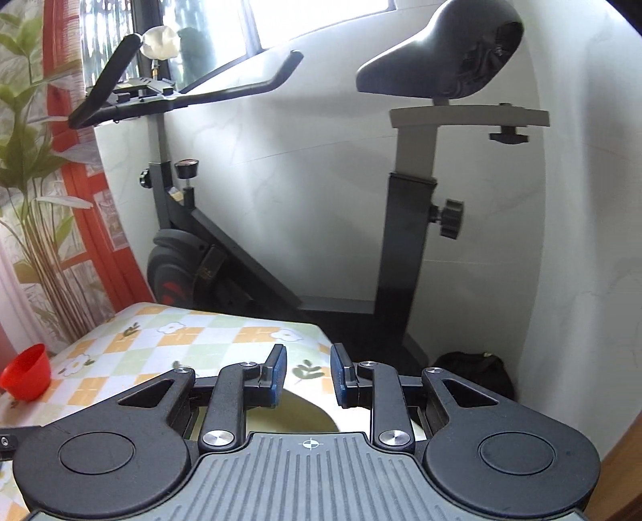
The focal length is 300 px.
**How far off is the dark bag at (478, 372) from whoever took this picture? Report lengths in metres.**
0.64 m

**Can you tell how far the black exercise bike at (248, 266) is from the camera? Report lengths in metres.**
0.61 m

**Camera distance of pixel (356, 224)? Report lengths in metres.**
0.76 m

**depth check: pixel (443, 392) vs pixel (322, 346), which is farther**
Pixel (322, 346)

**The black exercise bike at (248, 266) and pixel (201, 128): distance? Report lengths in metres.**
0.59 m

